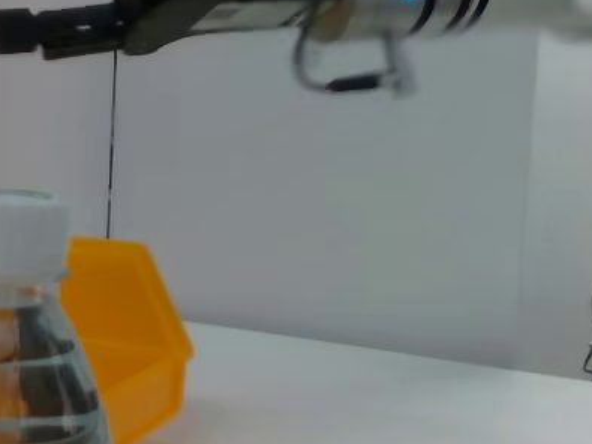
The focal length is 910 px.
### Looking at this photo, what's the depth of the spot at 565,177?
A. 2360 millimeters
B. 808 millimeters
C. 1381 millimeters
A.

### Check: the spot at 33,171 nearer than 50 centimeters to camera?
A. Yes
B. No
B.

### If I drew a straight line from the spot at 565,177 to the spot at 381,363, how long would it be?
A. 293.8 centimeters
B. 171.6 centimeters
B.

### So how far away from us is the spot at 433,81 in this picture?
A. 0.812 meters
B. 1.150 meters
A.

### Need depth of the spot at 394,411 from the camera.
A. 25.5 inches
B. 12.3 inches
A.

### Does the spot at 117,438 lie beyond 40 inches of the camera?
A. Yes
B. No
B.

